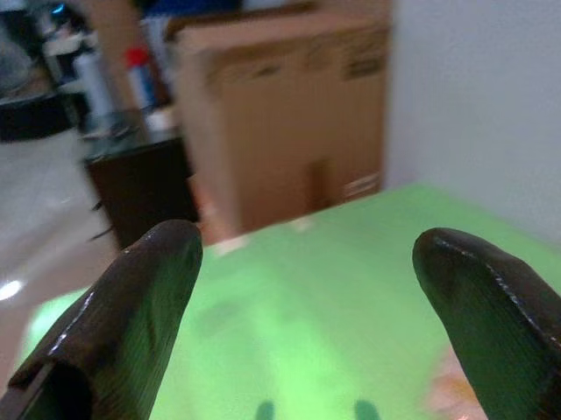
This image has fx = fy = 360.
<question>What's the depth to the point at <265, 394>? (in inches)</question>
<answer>12.2 inches</answer>
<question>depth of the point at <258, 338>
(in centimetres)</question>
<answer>36.2 centimetres</answer>
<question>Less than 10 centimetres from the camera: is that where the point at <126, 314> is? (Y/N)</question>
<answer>Y</answer>
